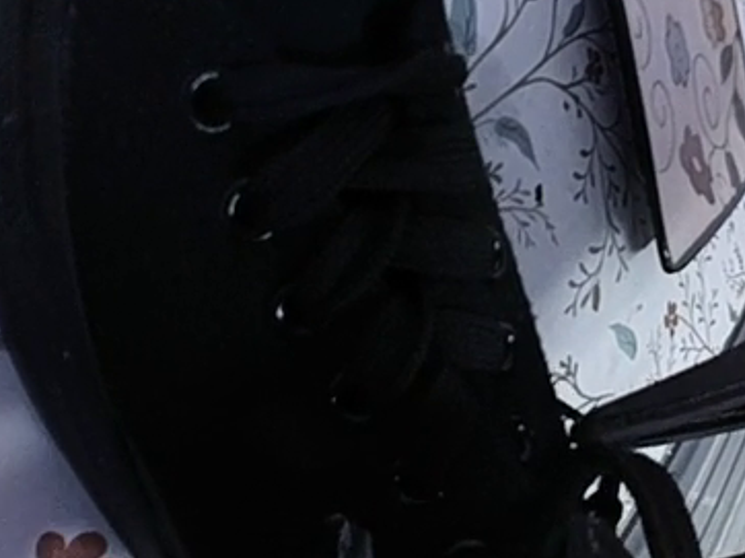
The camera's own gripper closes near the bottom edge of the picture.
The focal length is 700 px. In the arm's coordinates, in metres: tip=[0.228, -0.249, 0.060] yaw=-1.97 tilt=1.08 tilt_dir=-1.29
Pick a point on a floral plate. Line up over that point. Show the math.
Floral plate: pixel (659, 21)
Going straight down, the gripper lands at: (398, 531)
Gap right in the image ≈ 0.218 m
Gap up in the image ≈ 0.165 m
Image right, in the arm's axes = (cos(yaw), sin(yaw)) = (cos(-1.97), sin(-1.97)) = (-0.389, -0.921)
Image up, in the arm's axes = (-sin(yaw), cos(yaw)) = (0.921, -0.389)
Move = gap right × image right + gap up × image up = 0.218 × (-0.389, -0.921) + 0.165 × (0.921, -0.389) = (0.067, -0.265) m
Target = tip + move = (0.228, -0.249) + (0.067, -0.265) = (0.295, -0.514) m
Length of the move = √(0.067² + (-0.265)²) = 0.273 m
Lined up to begin with (within 0.02 m)? 0.273 ≥ 0.02, so no
